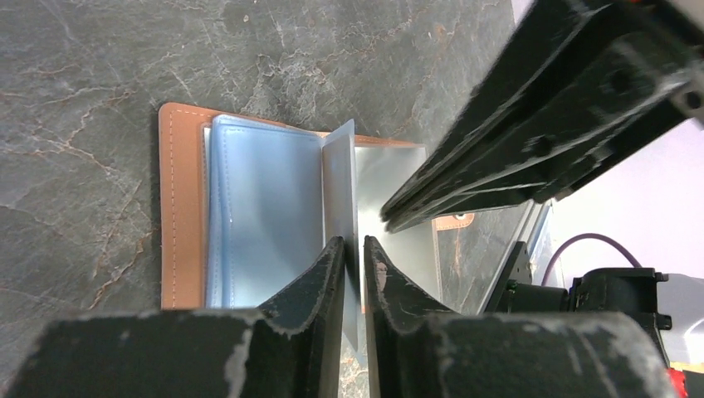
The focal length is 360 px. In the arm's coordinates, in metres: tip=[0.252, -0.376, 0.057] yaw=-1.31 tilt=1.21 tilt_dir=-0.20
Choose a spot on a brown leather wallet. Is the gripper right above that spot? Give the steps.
Brown leather wallet: at (184, 119)
Spot straight below the gripper: (301, 244)
Gap right in the image ≈ -0.054 m
Gap up in the image ≈ 0.049 m
Image right, in the arm's axes = (cos(yaw), sin(yaw)) = (cos(-1.31), sin(-1.31)) = (0.258, -0.966)
Image up, in the arm's axes = (-sin(yaw), cos(yaw)) = (0.966, 0.258)
Move = gap right × image right + gap up × image up = -0.054 × (0.258, -0.966) + 0.049 × (0.966, 0.258) = (0.033, 0.065) m
Target = tip + move = (0.252, -0.376) + (0.033, 0.065) = (0.285, -0.311) m
Distance to move = √(0.033² + 0.065²) = 0.073 m
Lined up (within 0.02 m)? 0.073 ≥ 0.02, so no
